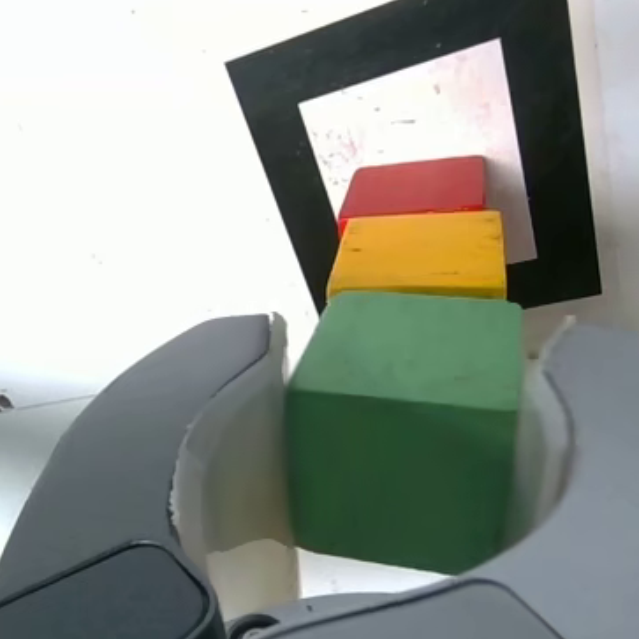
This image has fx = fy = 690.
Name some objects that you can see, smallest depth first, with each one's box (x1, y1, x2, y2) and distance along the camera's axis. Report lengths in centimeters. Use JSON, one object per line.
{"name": "yellow wooden block", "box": [327, 211, 505, 299], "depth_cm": 15.5}
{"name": "red block", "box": [338, 157, 486, 236], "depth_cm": 20.0}

